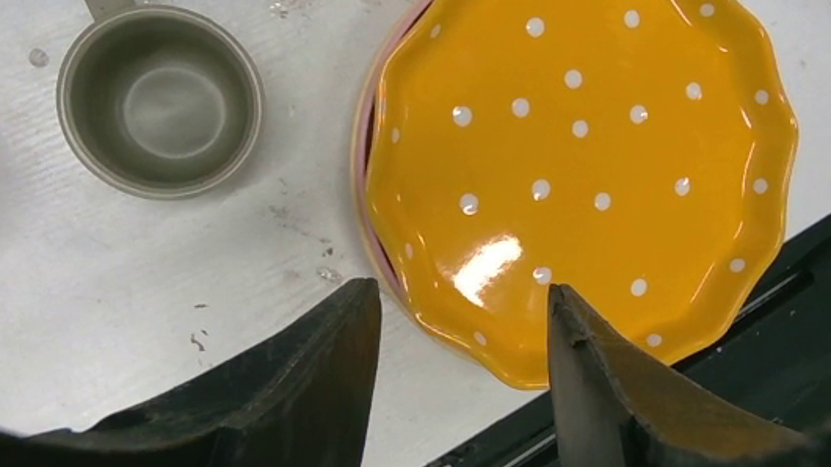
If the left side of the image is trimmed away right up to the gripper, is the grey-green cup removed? Yes.
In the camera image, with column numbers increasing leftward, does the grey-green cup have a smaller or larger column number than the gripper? Larger.
